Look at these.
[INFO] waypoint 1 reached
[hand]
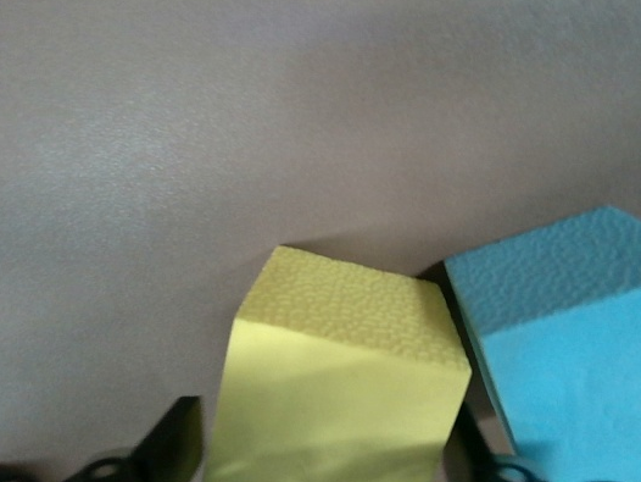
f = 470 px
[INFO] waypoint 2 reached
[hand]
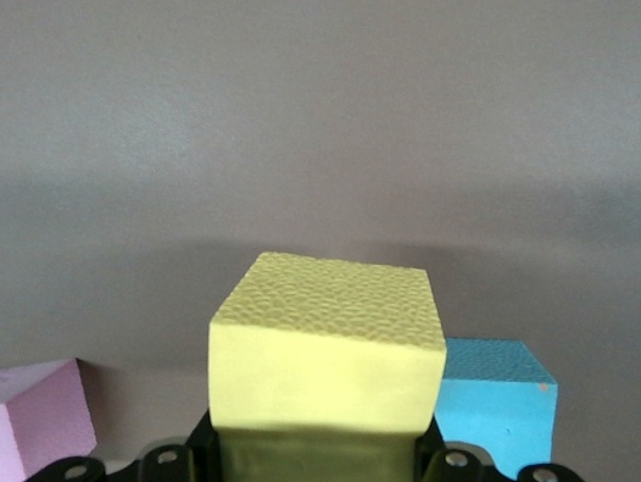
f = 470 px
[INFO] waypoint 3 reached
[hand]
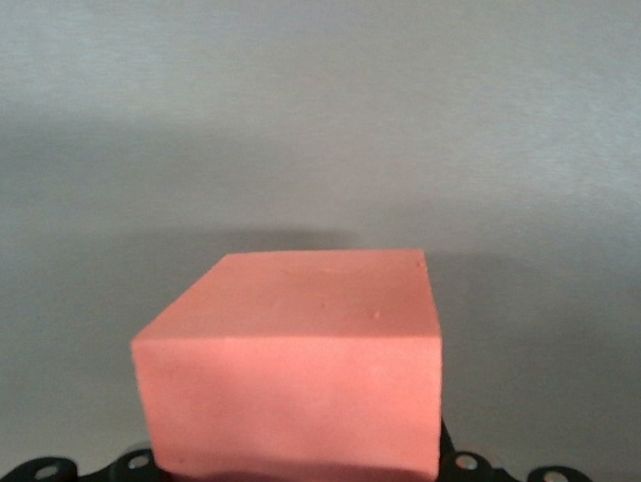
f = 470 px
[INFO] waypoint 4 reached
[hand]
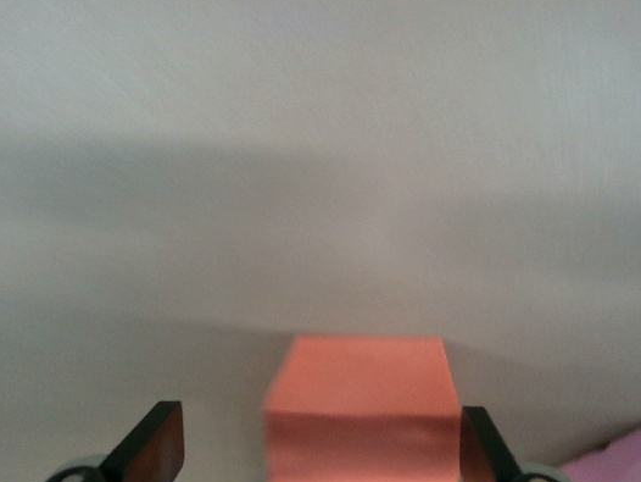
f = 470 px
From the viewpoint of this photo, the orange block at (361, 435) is 14.4 centimeters away.
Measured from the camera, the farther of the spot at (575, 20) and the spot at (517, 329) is the spot at (517, 329).
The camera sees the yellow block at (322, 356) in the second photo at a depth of 11.8 centimeters.
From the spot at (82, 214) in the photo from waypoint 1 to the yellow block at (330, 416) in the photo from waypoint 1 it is 11.5 centimeters.
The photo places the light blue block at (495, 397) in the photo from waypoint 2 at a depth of 21.8 centimeters.
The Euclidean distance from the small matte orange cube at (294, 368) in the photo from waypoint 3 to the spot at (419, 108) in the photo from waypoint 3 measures 12.9 centimeters.
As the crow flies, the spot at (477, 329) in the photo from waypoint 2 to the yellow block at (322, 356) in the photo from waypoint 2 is 18.1 centimeters.
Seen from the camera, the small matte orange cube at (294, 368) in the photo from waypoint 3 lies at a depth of 9.4 centimeters.
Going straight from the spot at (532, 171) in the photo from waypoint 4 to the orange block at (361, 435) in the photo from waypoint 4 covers 11.6 centimeters.
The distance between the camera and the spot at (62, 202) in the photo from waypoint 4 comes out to 20.4 centimeters.
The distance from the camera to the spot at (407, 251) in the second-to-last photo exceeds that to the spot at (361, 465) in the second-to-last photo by 5.0 centimeters.
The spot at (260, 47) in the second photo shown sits 26.0 centimeters from the camera.
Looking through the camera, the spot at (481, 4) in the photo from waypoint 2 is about 24.6 centimeters away.
